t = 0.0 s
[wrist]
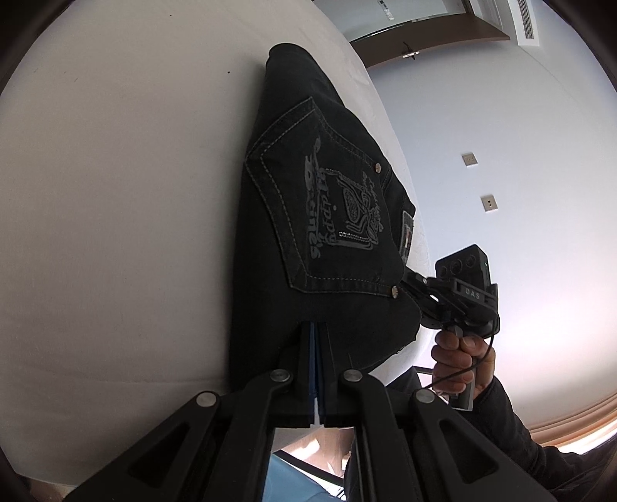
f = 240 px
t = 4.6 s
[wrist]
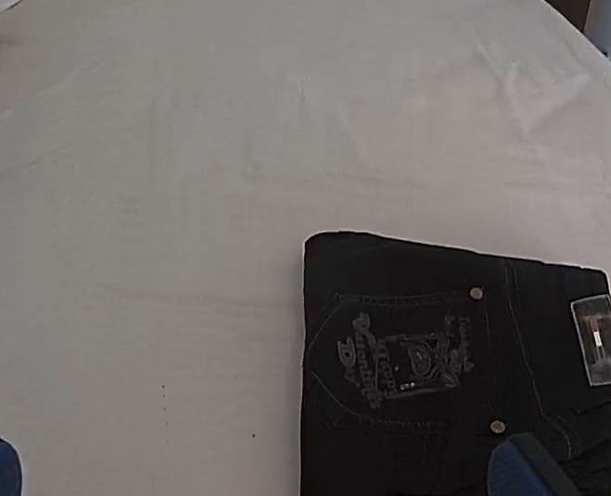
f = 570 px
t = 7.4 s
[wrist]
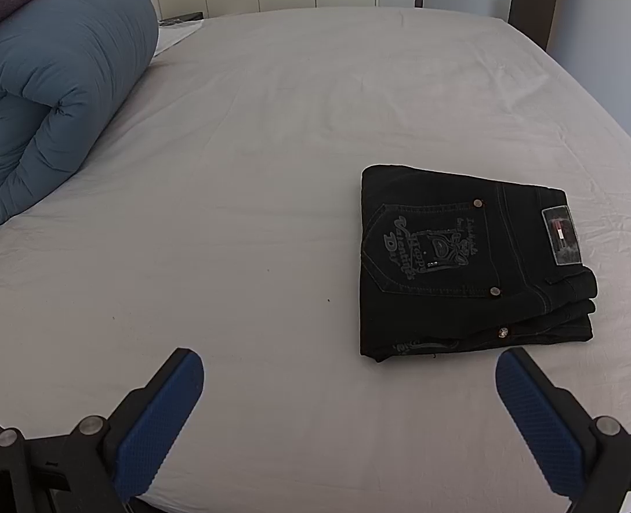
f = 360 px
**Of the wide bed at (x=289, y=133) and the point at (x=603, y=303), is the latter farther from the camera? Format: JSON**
{"value": false}

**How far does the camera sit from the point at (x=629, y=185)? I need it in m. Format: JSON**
{"value_m": 0.429}

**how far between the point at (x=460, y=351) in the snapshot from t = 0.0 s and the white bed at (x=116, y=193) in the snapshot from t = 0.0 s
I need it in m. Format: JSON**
{"value_m": 0.321}

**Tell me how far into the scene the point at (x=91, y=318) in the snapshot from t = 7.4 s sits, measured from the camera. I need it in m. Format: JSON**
{"value_m": 0.375}

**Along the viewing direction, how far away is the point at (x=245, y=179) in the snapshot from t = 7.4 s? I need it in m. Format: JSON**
{"value_m": 0.516}

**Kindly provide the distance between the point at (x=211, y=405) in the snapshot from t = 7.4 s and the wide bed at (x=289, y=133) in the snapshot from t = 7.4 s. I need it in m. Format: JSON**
{"value_m": 0.450}

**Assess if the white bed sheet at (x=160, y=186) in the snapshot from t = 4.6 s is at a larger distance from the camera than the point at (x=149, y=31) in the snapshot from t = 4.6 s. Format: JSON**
{"value": false}

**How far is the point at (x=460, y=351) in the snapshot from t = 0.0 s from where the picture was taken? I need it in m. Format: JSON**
{"value_m": 0.220}

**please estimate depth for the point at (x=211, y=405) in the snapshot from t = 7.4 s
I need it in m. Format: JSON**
{"value_m": 0.309}

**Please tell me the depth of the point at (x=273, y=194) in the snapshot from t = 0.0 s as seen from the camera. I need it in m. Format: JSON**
{"value_m": 0.113}

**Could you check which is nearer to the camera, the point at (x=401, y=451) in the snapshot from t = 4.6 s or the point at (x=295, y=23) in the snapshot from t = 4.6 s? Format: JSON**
{"value": "point at (x=401, y=451) in the snapshot from t = 4.6 s"}

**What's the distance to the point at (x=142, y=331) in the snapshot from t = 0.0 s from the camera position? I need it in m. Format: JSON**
{"value_m": 0.074}

